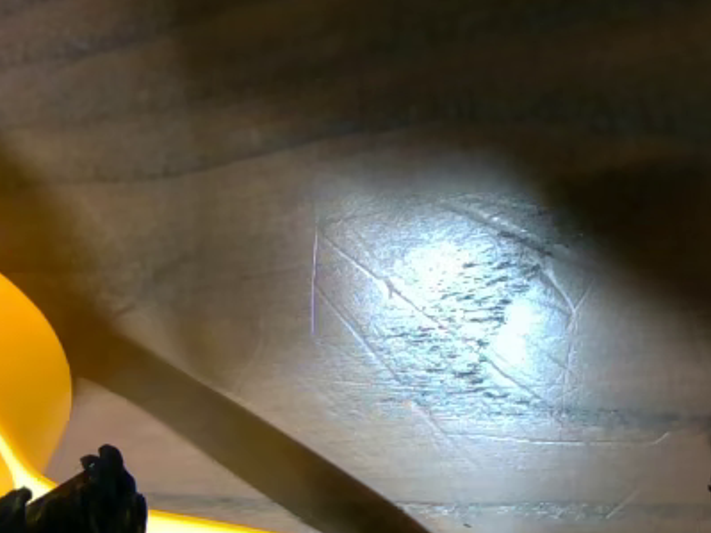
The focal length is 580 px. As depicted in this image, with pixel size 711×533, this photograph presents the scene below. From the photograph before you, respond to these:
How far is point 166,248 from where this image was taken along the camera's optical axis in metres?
0.101

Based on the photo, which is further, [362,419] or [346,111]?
[362,419]

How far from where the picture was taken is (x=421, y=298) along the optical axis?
0.093 m

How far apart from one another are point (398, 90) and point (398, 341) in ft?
0.137

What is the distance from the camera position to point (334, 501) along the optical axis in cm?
12.3

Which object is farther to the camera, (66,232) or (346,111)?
(66,232)

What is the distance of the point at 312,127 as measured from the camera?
84 millimetres

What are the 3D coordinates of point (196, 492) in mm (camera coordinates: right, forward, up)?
(-36, 133, -51)

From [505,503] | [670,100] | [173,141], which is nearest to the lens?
[670,100]

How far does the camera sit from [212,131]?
8.8cm

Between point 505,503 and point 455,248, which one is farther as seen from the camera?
point 505,503

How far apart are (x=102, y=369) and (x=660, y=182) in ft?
0.352

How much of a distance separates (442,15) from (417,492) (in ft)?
0.290

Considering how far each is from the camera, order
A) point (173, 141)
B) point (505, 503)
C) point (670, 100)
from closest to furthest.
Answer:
point (670, 100), point (173, 141), point (505, 503)

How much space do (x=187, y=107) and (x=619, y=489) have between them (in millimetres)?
99

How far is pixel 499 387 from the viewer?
0.098 meters

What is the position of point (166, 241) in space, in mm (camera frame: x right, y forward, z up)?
(-31, 101, 4)

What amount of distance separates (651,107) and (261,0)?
5.2 centimetres

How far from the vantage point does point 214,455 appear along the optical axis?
0.125 m

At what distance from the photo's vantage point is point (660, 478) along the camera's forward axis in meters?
0.099

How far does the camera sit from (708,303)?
8.1cm

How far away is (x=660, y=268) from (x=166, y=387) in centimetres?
9.3

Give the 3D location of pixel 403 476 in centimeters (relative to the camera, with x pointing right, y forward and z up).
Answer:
(1.0, 11.4, -4.2)
